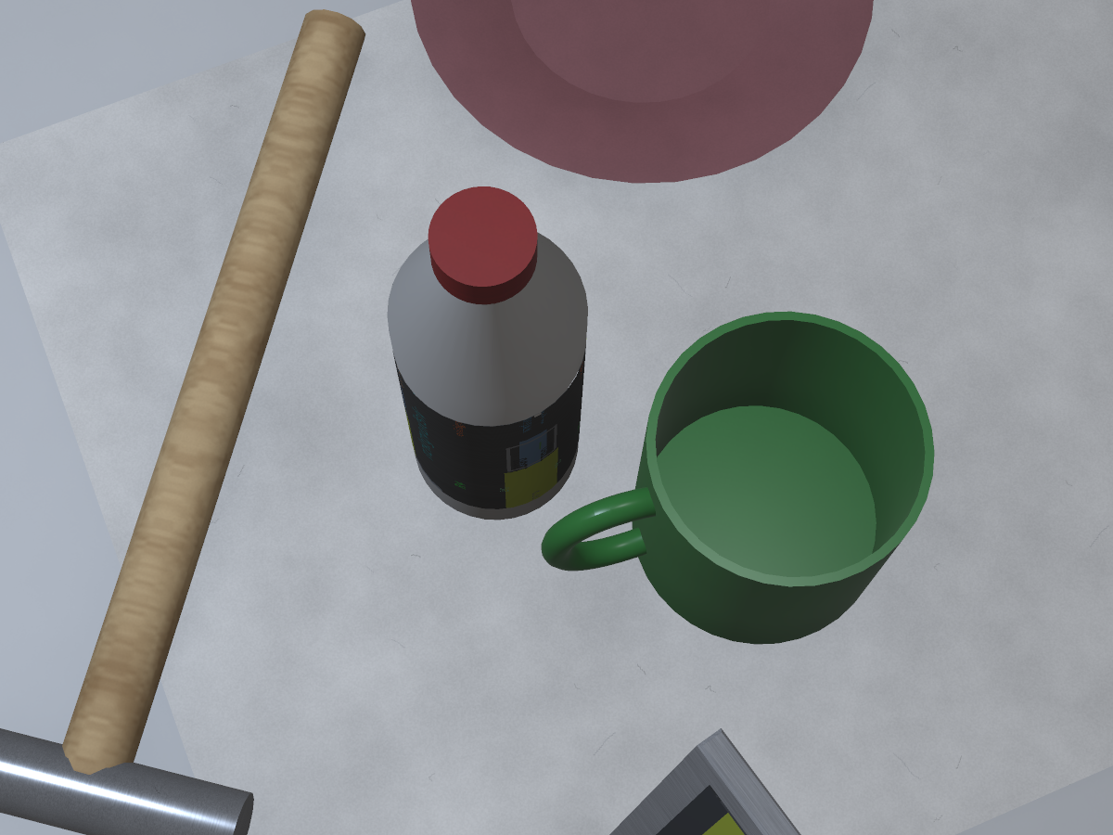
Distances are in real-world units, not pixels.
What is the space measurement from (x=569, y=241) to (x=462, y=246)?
8.07 inches

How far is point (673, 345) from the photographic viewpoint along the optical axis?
0.69 meters

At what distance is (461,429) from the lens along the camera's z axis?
0.56 m

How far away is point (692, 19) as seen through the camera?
2.377ft

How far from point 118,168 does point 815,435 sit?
0.29 meters

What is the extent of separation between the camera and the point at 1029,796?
2.079 ft

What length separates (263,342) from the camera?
0.67 m

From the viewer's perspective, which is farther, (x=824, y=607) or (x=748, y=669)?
(x=748, y=669)

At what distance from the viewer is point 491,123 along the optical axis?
69.7 centimetres

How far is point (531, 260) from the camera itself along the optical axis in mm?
497

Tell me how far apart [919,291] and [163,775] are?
32.9cm

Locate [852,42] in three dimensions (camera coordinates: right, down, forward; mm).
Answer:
(116, -147, 711)

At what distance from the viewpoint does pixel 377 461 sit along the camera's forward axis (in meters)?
0.67

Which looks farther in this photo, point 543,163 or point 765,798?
point 543,163

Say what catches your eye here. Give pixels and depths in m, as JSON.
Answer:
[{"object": "mug", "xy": [766, 479], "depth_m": 0.665}]

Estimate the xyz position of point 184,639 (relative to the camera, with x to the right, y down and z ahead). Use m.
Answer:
(-0.133, 0.079, 0.648)

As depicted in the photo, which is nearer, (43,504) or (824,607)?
(824,607)

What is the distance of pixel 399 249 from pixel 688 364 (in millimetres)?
154
